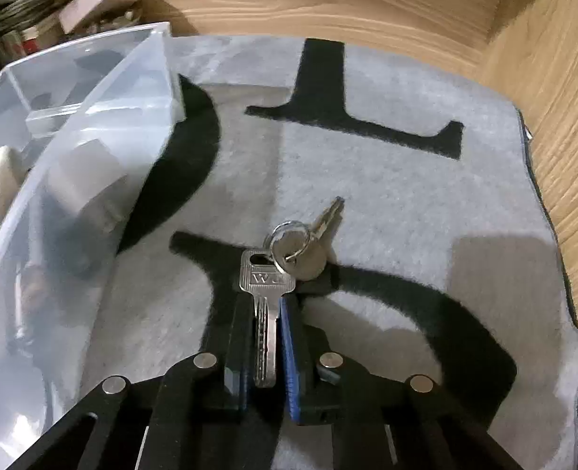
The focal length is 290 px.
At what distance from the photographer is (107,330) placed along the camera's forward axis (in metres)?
0.11

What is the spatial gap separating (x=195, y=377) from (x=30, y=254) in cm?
6.7

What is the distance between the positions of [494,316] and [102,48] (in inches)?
11.12

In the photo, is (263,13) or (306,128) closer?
(306,128)

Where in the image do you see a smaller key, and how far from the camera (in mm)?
(329, 215), 153 mm

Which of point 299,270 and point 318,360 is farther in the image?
point 299,270

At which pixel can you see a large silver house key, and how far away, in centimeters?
[265,298], 12.0 centimeters

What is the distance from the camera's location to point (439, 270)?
14.0cm

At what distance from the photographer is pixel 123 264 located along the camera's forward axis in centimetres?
13.0

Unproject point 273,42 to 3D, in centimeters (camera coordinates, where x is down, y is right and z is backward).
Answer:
(-19.3, -1.2, -24.9)

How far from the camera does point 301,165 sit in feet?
0.56

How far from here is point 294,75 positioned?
0.729ft

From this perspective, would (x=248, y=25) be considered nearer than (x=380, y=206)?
No

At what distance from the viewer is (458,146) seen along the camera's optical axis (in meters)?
0.19

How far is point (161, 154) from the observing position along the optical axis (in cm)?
17.0

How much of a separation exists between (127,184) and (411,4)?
33.0 cm

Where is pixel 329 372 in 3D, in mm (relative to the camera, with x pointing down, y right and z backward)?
(39, 12, -76)

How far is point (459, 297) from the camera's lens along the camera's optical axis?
5.19 inches

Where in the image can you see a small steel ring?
(292, 242)
